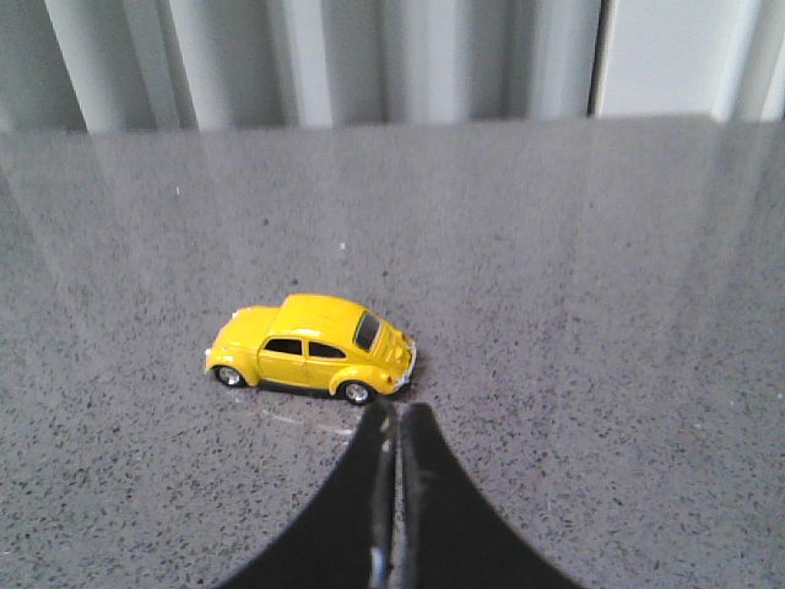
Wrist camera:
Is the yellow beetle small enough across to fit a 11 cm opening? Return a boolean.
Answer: True
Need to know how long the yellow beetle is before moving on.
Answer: ~10.4 cm
